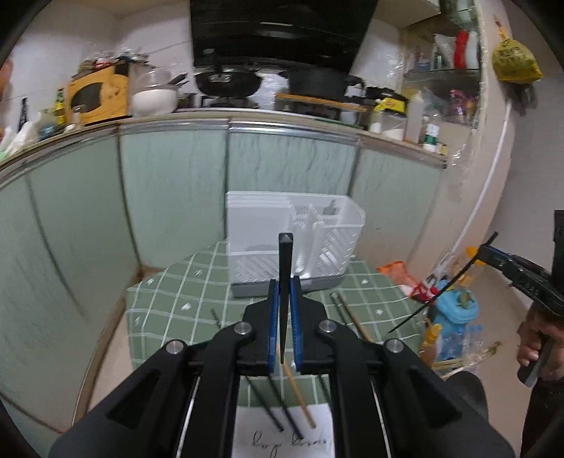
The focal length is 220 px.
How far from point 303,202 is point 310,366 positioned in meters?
0.367

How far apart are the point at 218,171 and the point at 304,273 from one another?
496mm

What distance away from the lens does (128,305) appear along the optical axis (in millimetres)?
337

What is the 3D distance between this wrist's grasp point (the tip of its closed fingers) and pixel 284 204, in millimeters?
237

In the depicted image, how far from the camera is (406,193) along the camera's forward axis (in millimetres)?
779

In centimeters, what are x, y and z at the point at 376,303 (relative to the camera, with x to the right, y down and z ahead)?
(21.0, 15.4, 42.9)

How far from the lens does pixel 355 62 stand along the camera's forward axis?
37.70 inches

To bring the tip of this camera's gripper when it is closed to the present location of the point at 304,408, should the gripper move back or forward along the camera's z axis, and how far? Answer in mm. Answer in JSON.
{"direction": "forward", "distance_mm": 99}

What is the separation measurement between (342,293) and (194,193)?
2.010 ft

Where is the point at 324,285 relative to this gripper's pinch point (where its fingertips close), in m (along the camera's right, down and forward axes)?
(0.089, 0.074, 0.311)

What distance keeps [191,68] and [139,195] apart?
0.838 meters

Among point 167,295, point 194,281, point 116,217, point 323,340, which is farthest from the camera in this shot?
point 116,217

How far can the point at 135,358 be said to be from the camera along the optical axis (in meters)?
0.268

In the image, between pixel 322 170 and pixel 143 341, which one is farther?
pixel 322 170

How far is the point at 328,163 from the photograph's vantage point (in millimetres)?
723

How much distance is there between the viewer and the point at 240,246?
14.44 inches

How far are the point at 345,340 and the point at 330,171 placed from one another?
731 millimetres

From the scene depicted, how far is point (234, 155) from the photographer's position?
2.263 feet

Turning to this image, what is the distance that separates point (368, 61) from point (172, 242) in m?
1.503

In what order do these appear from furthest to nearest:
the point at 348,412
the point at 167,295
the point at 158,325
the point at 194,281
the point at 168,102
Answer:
the point at 168,102 > the point at 194,281 > the point at 167,295 > the point at 158,325 > the point at 348,412

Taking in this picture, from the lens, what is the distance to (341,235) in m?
0.379

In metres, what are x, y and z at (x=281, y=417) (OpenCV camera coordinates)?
(-0.001, 0.251, 0.218)

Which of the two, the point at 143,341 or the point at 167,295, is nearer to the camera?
the point at 143,341

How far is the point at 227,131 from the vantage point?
0.645 meters

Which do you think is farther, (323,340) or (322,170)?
(322,170)

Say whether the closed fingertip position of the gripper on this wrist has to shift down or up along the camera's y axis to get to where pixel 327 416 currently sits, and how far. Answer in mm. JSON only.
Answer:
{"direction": "down", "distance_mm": 225}

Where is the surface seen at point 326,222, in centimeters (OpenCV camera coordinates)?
(9.5, -2.3, 45.3)
